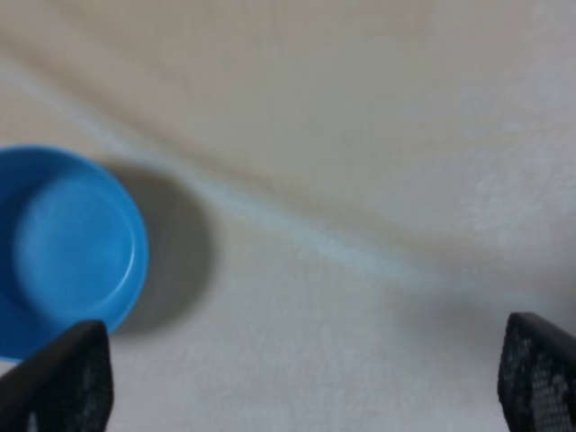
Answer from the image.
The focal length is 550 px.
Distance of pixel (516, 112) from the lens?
38.3cm
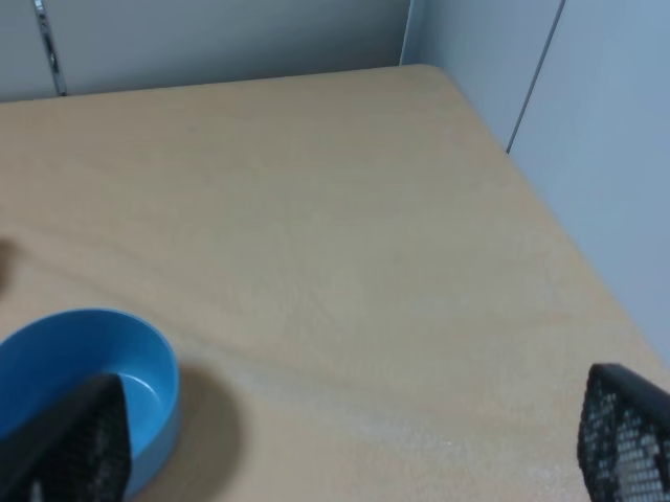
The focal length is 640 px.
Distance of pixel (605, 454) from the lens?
11.1cm
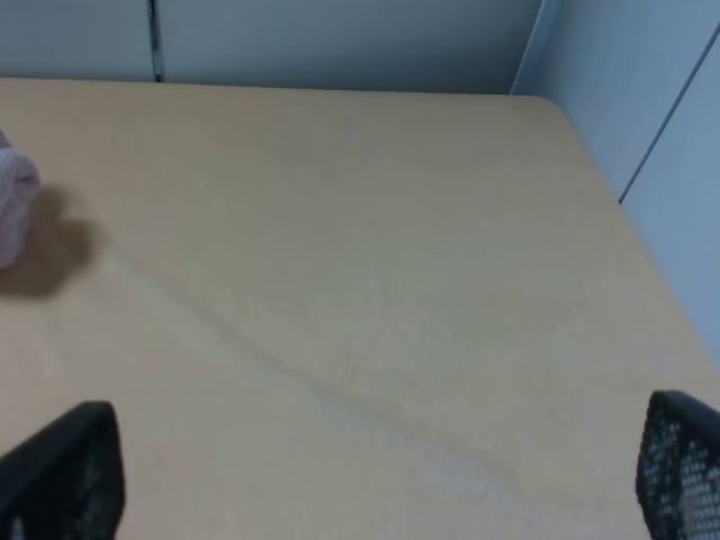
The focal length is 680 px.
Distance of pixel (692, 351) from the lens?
50.4cm
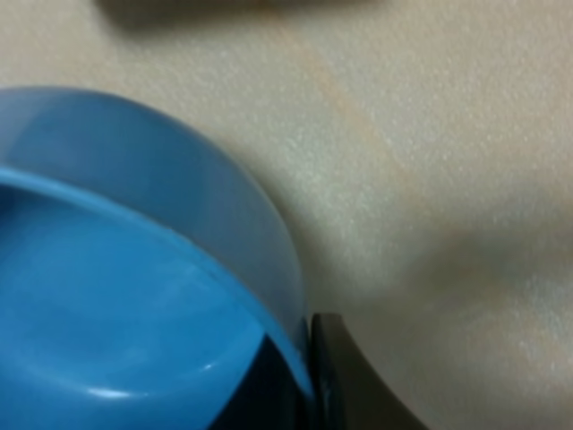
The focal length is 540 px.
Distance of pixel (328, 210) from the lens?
17.1cm
